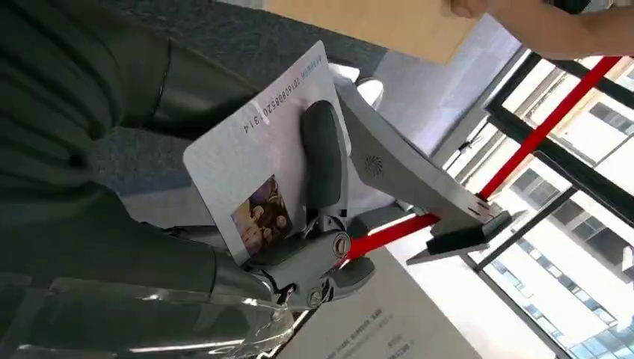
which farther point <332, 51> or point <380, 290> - Point <380, 290>
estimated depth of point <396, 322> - 2.93 meters
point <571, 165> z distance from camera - 2.70 meters
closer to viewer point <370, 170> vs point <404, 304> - Point <370, 170>
